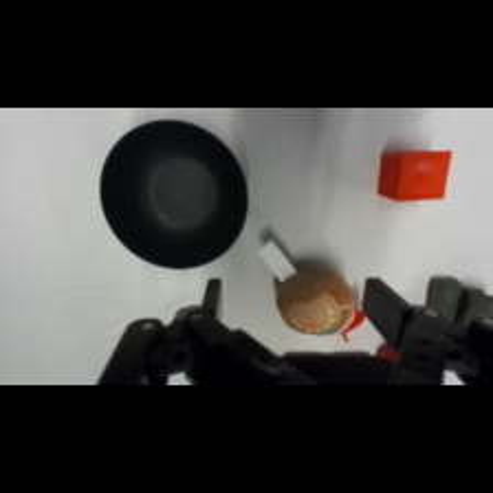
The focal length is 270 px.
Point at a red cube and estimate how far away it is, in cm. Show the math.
Pixel: (403, 177)
Edge pixels: (414, 152), (414, 199)
Apparent size = 199 - 152 = 47 px
Physical size ~ 5.3 cm
Depth = focal length * physical size / apparent size = 270 * 5.3 / 47 = 30.4 cm
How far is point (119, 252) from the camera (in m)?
0.402
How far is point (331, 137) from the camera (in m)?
0.346
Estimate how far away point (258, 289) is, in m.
0.417
